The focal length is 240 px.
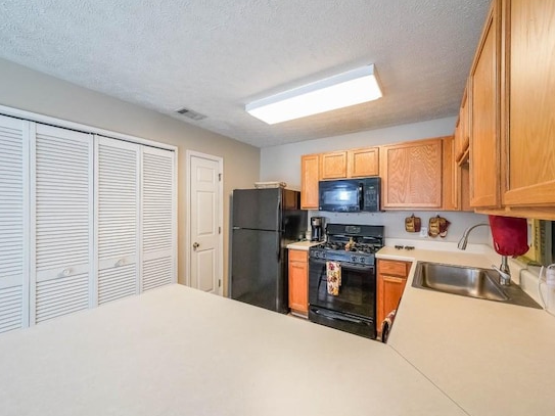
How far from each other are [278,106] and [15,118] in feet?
6.46

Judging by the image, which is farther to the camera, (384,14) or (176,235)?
(176,235)

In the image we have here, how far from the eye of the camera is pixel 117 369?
699 mm

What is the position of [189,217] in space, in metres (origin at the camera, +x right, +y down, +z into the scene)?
(-1.10, 0.12, 3.02)

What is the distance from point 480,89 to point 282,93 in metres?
1.39

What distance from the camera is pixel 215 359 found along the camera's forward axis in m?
0.74

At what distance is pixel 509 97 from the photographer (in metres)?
0.70

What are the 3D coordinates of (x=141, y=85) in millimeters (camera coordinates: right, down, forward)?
(-1152, -1043, 2056)

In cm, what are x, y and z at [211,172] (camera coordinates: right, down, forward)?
(-90, -49, 328)

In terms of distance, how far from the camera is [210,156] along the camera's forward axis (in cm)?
323

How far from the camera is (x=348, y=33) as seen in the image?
4.58ft

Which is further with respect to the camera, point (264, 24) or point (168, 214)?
point (168, 214)

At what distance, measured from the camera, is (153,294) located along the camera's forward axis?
4.31 ft

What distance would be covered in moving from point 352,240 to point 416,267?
3.69 ft

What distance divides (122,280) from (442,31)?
3203 mm

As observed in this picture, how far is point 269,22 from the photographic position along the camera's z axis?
52.8 inches

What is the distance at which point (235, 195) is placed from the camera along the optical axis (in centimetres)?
339

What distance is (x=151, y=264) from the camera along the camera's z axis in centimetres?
260

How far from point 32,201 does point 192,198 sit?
4.73 feet

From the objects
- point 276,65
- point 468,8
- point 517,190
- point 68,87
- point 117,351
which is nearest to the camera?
point 517,190

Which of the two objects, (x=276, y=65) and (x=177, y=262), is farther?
(x=177, y=262)

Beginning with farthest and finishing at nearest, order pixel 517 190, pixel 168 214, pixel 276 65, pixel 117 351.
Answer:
pixel 168 214
pixel 276 65
pixel 117 351
pixel 517 190

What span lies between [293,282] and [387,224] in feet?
4.67
